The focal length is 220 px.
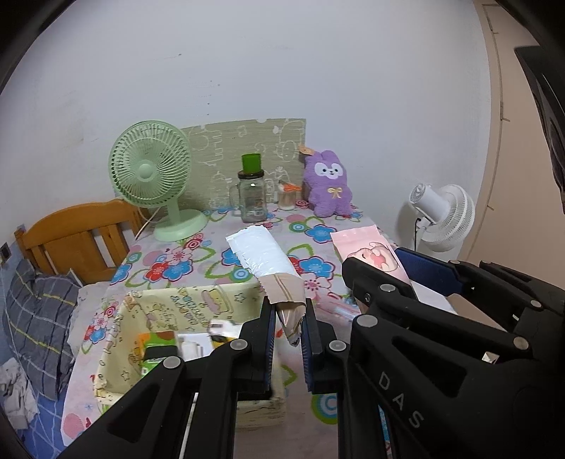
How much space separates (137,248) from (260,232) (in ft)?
1.765

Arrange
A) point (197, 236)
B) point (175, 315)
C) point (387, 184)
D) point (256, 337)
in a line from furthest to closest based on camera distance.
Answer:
point (387, 184) > point (197, 236) > point (175, 315) > point (256, 337)

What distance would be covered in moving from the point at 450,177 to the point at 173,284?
1215mm

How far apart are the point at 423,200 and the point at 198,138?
2.590 ft

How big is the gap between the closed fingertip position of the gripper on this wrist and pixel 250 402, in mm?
94

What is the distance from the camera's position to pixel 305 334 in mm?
84

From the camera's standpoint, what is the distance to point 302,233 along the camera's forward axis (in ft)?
1.820

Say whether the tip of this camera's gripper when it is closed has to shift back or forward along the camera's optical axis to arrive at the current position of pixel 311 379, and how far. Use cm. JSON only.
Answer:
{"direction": "back", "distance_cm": 6.6}

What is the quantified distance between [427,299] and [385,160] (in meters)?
0.589

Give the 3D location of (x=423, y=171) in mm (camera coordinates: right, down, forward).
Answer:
(611, -332, 777)

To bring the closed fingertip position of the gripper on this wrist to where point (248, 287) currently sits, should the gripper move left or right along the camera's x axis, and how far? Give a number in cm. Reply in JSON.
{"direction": "left", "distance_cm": 4.4}

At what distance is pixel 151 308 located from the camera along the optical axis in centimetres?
25.3

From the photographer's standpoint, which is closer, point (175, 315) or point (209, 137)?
point (175, 315)

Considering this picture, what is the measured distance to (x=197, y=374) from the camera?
0.206 ft

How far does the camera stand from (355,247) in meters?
0.145

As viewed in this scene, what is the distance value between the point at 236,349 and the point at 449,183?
1.198m

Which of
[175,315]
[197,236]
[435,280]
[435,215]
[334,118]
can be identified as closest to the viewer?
[435,280]

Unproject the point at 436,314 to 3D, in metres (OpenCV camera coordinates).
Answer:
(0.053, 0.023, 0.060)

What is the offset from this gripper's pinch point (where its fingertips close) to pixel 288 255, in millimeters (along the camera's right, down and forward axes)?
(8, -17, 348)

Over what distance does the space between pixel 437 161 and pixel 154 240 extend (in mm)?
1157

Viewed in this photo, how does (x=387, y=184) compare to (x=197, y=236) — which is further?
(x=387, y=184)

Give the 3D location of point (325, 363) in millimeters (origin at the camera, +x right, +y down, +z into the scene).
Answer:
(15, 42, 70)

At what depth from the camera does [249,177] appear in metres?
0.539

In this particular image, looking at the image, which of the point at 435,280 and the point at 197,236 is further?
the point at 197,236

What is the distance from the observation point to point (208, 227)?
1.949 feet

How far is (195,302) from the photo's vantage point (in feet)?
0.846

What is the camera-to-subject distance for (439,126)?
668mm
